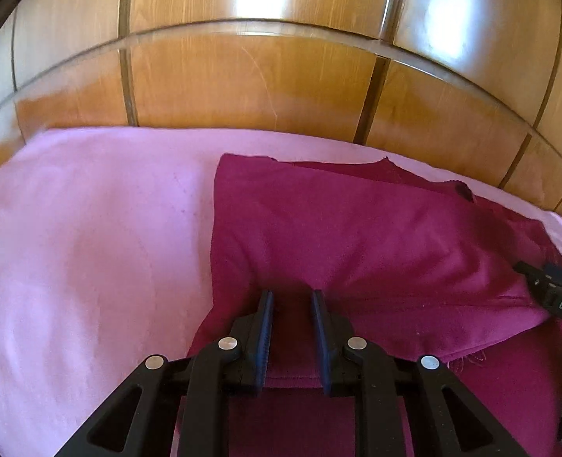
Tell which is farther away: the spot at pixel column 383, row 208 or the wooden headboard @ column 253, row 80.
The wooden headboard @ column 253, row 80
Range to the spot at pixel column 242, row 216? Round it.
15 cm
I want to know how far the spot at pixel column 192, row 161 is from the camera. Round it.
24 cm
